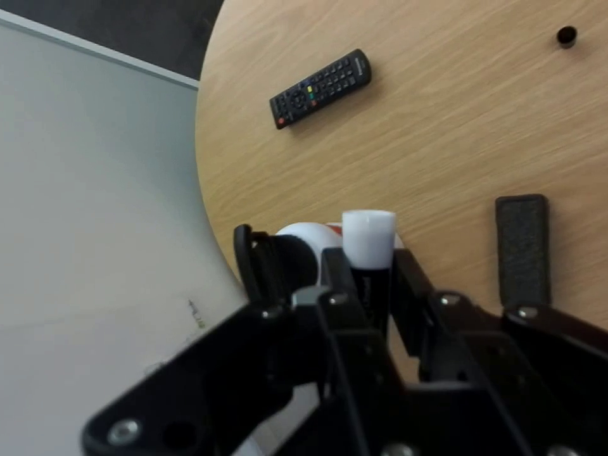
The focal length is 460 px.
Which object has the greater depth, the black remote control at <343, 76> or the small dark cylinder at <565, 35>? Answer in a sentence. Of the black remote control at <343, 76> and the small dark cylinder at <565, 35>, the more distant from the viewpoint is the black remote control.
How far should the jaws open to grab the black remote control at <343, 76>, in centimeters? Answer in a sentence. For the black remote control at <343, 76>, the width is 5.0 cm.
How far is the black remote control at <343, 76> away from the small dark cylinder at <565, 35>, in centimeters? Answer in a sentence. The actual distance between the black remote control at <343, 76> and the small dark cylinder at <565, 35> is close to 25.9 cm.
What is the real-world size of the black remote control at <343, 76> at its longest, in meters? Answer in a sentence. The physical length of the black remote control at <343, 76> comes to roughly 0.158 m.
